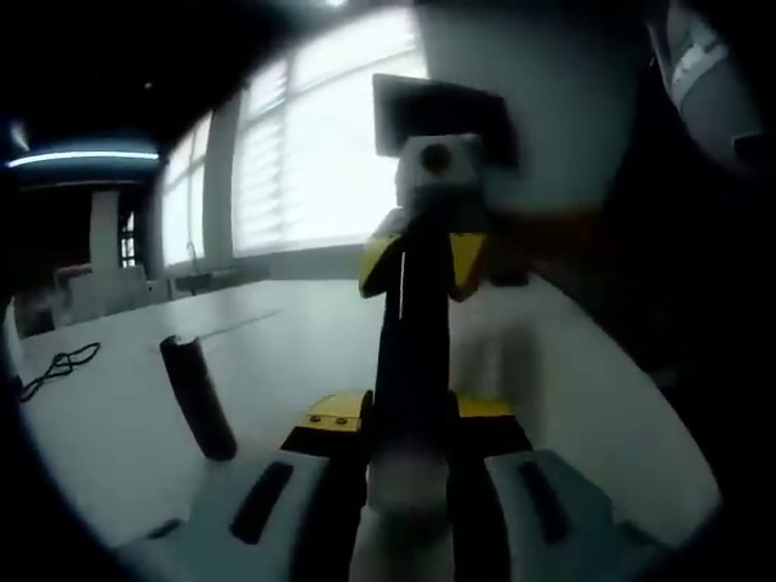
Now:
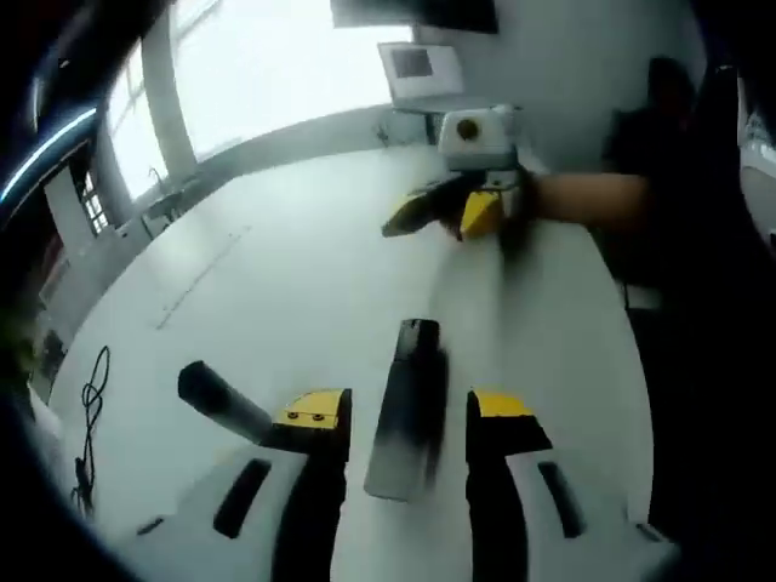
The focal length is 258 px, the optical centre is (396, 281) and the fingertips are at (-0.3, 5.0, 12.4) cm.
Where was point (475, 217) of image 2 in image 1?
[470, 266]
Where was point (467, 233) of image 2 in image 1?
[465, 288]
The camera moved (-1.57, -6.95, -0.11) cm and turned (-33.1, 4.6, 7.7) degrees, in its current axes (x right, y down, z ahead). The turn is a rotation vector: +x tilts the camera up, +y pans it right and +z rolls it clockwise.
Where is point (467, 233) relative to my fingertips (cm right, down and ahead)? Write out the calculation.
Same point in image 1: (465, 288)
Lens distortion: small
Without the rotation = (465, 288) rotated by (33.1, -4.6, -7.7) degrees = (442, 114)
Disparity in y = 114 - 233 = -119 px
Pixels from centre = 114 - 281 = -167 px
Depth = (focal length * move down - pixels from centre * move ahead) / disparity = (258 * (-6.95) - (-167) * (-0.11)) / (-119) = (-1793.1 - 18.37) / (-119) = -1811.47 / (-119) = 15.2 cm
Right of the camera: about 4.4 cm
Down from the camera: about -2.9 cm
Offset = (right, down, depth) - fingertips = (4.4, -2.9, 15.2) - (-0.3, 5.0, 12.4) = (4.7, -7.9, 2.8) cm
Would closing now pinch that exact spot? no
